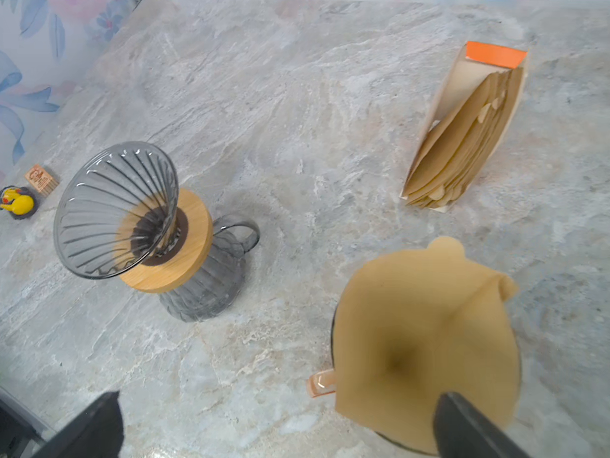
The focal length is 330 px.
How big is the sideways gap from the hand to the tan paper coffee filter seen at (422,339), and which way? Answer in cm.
Right 9.5 cm

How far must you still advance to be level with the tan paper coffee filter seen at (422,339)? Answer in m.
About 0.099 m

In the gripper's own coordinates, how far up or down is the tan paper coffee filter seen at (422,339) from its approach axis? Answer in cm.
Down 7.6 cm

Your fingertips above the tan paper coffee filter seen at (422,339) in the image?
No

